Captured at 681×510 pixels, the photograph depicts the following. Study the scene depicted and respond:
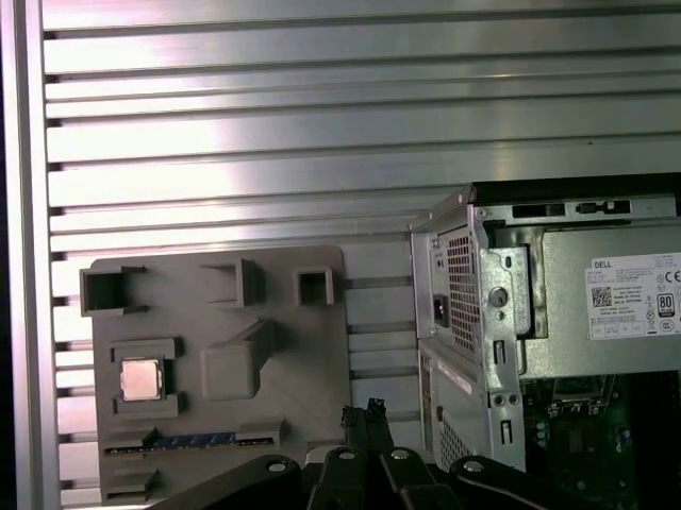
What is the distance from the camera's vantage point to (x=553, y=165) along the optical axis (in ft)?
1.258

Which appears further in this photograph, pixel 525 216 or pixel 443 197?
pixel 443 197

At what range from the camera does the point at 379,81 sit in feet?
1.256

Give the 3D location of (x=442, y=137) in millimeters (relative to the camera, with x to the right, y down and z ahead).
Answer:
(92, -112, 382)

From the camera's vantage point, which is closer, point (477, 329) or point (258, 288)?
point (477, 329)

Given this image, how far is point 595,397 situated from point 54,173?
51.3 centimetres

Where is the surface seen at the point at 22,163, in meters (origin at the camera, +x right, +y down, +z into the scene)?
(-0.286, -0.088, 0.374)

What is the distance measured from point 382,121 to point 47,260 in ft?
1.064

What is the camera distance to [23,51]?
377 mm

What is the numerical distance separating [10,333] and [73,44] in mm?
280

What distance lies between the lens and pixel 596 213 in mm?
210

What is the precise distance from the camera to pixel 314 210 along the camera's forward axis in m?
0.377

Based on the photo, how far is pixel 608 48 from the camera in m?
0.389

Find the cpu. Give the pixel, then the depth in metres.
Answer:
(142, 378), 0.348 metres

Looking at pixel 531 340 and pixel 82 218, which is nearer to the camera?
pixel 531 340

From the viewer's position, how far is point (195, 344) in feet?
1.192

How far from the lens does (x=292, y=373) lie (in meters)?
0.366

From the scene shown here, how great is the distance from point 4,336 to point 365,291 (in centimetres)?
35.2
